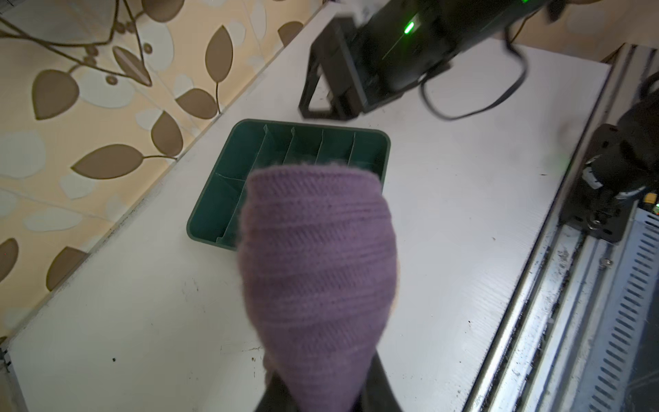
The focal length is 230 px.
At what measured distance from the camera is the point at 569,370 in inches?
11.32

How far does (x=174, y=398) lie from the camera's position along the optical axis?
14.20 inches

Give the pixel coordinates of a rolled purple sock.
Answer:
[318, 267]

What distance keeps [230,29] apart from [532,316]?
2.593ft

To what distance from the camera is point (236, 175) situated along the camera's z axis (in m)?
0.456

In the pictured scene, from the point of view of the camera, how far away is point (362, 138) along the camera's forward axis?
0.399m

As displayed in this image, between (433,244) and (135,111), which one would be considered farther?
(135,111)

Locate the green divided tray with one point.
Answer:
[308,129]

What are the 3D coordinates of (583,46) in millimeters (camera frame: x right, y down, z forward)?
(552, -322, 495)

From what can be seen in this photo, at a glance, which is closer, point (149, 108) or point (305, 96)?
point (305, 96)

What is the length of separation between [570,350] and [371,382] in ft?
1.320

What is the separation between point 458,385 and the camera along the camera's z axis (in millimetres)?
305

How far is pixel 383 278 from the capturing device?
0.219 feet

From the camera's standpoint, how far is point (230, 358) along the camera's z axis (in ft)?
1.206

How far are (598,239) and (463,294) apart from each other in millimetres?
212

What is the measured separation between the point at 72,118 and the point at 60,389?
1.470 feet

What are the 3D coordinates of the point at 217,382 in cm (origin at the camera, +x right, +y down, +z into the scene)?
(-17.4, 25.9, 35.7)

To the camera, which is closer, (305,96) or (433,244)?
(305,96)

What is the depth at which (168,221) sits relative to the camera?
499mm
